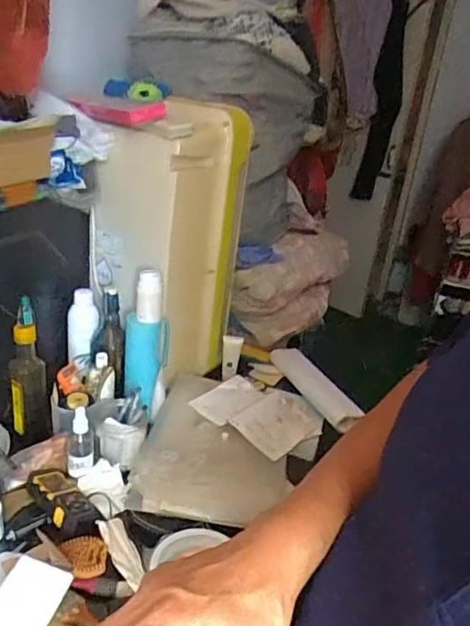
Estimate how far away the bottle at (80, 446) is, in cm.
81.8
